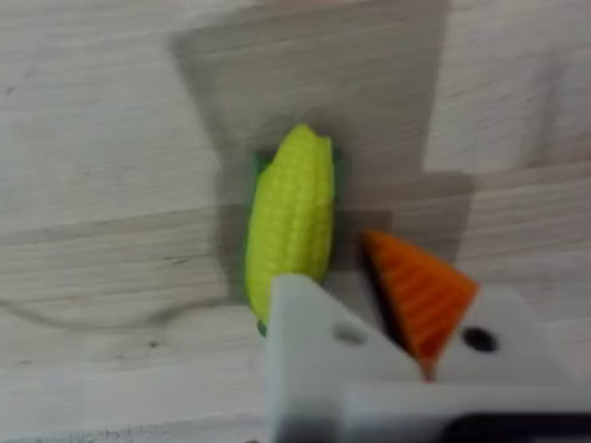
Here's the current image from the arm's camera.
### Which lies at the greater depth: pixel (59,325) or pixel (563,102)?
Pixel (59,325).

### depth from camera for pixel (16,256)
190 mm.

### Based on this photo, what's the distance between pixel (563,102) and pixel (399,110)?
64 mm.

### What distance is pixel (74,180) from the camera at?
175 mm.

### Would you say pixel (314,121) lies more than 300 mm from where the camera is? True or false?
False.

### How far from the camera would you say pixel (399,110) is?
177 mm.

